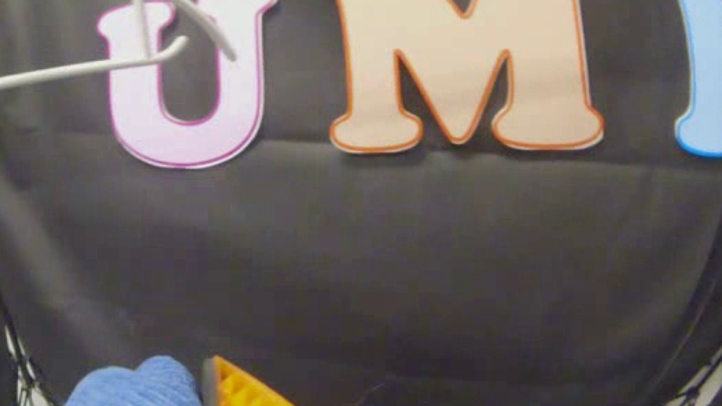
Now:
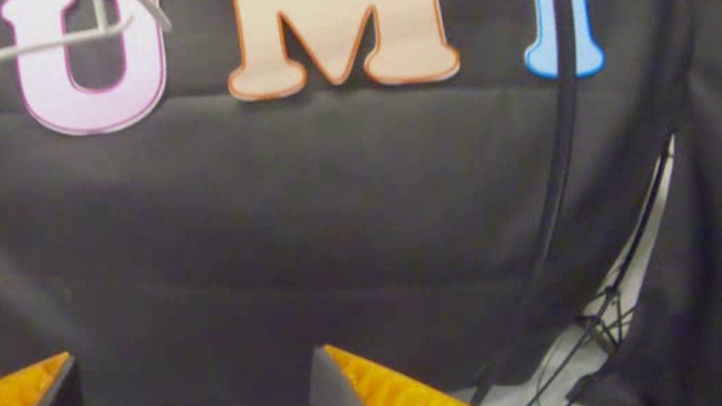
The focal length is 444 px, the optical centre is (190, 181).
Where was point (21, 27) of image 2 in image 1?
[115, 43]
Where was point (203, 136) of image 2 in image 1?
[298, 187]
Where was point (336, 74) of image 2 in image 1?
[457, 131]
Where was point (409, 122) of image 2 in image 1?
[537, 197]
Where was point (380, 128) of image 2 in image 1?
[502, 200]
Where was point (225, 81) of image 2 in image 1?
[327, 127]
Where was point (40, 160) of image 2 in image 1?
[121, 187]
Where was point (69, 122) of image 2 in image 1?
[155, 153]
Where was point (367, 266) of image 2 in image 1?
[454, 357]
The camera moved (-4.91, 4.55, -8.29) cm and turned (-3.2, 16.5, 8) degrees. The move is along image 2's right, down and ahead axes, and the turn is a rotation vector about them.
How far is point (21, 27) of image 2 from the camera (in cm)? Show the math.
Same point in image 1: (115, 43)
Lens distortion: too large to triangulate
Depth by eye: about 68.5 cm
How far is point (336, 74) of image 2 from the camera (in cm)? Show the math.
Same point in image 1: (457, 131)
Lens distortion: too large to triangulate
Depth by eye: about 60.5 cm
